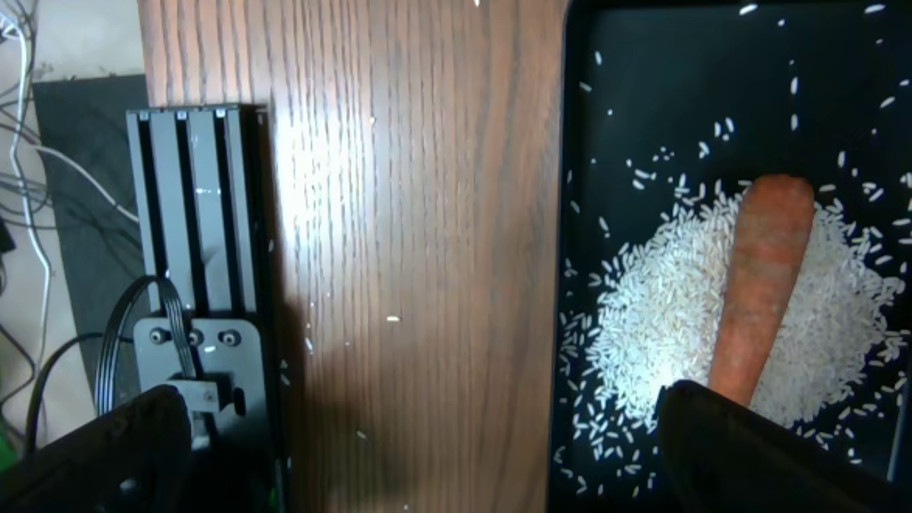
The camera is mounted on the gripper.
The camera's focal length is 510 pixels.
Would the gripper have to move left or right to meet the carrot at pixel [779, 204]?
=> Right.
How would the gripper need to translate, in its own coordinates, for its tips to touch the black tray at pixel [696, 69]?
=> Right: 12.6 centimetres, up: 4.0 centimetres, forward: 16.6 centimetres.
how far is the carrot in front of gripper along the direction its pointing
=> 12.4 centimetres.
